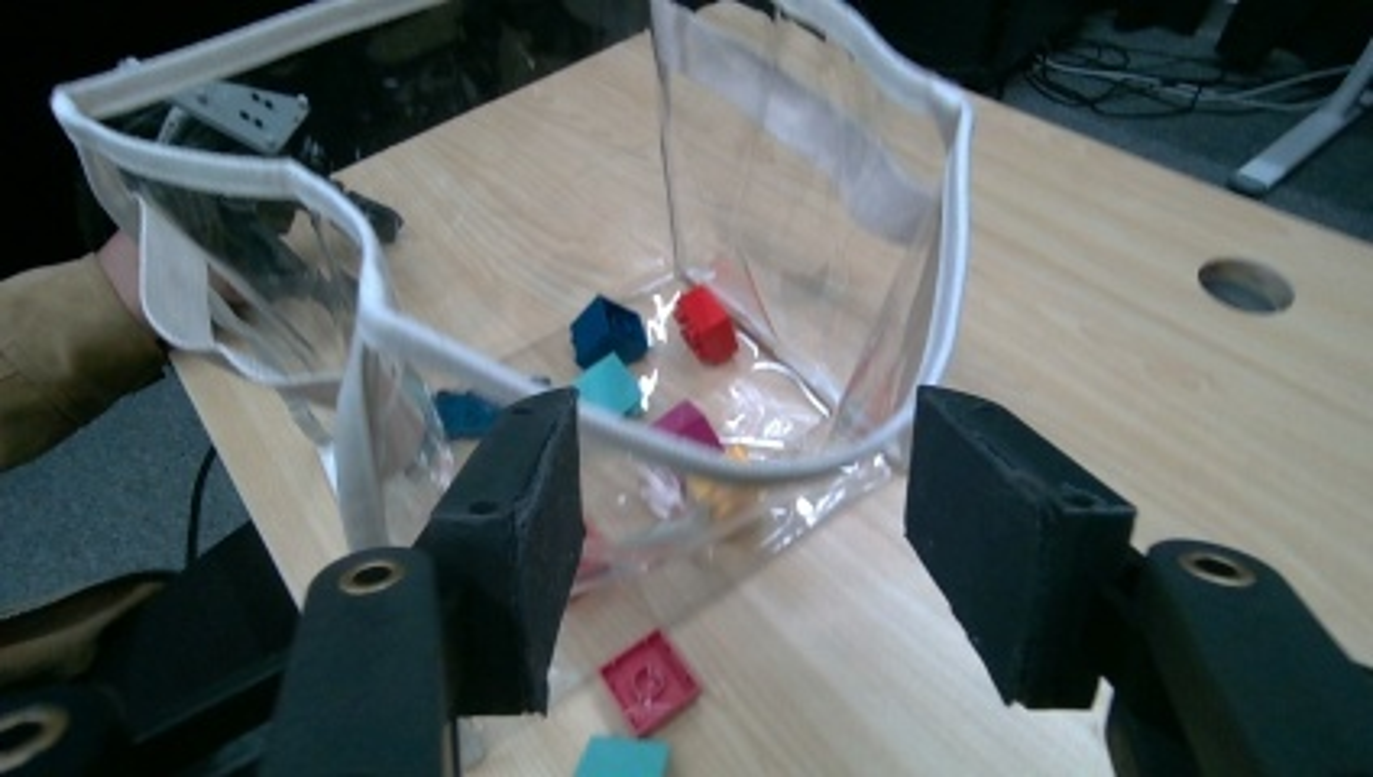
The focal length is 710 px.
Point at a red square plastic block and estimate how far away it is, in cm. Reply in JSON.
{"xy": [649, 681], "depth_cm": 29.0}
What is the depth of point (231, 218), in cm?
23.0
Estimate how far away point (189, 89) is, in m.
0.249
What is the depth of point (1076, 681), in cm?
7.2
